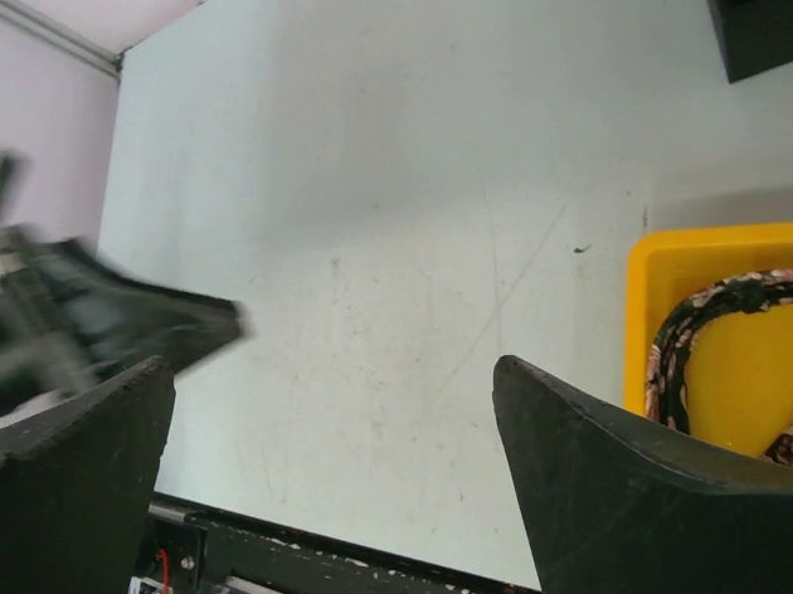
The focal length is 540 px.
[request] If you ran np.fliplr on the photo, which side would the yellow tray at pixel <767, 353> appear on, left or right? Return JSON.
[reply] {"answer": "left"}
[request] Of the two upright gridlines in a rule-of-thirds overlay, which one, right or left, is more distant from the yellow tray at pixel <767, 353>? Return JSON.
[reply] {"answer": "left"}
